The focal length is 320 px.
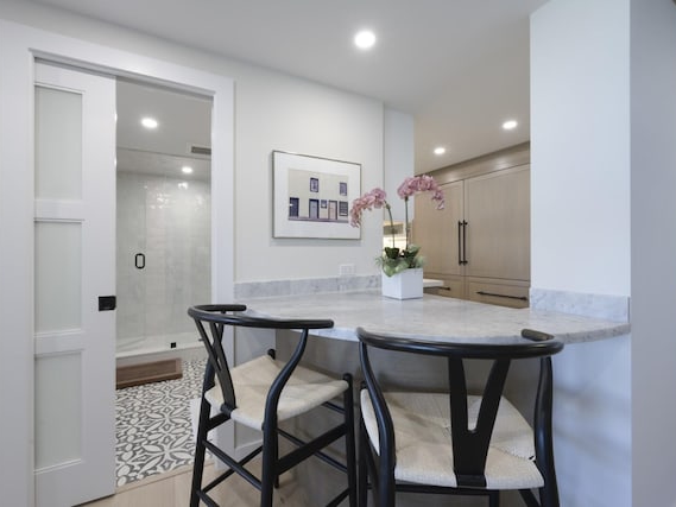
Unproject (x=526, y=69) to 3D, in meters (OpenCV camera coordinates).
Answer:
(1.19, -1.17, 2.05)

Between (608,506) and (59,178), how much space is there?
2.73m

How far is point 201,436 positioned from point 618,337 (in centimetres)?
162

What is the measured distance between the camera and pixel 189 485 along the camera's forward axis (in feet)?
5.50

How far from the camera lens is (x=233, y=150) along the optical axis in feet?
6.16

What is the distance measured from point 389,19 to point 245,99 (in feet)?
3.03

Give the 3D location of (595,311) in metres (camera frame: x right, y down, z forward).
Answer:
(1.00, 0.23, 1.26)

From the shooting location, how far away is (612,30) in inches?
49.1

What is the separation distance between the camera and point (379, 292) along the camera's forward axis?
7.03 feet

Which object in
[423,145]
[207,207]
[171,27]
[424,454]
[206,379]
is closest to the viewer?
[424,454]

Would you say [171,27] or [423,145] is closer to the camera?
[171,27]

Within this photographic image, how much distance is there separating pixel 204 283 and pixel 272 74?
306 centimetres

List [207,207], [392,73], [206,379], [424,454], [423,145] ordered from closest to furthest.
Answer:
[424,454] → [206,379] → [392,73] → [423,145] → [207,207]

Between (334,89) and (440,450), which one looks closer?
(440,450)

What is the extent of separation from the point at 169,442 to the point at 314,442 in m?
1.48

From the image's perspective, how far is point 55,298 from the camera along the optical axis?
4.91ft

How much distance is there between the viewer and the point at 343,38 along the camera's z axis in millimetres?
1734

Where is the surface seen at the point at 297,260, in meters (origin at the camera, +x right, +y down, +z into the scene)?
(-0.27, 0.05, 2.12)

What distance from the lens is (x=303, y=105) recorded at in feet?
7.05

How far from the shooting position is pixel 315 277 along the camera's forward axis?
218cm

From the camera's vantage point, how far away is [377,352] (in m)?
1.27

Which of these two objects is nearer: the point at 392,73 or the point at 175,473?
the point at 175,473

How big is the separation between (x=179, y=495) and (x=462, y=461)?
1580mm
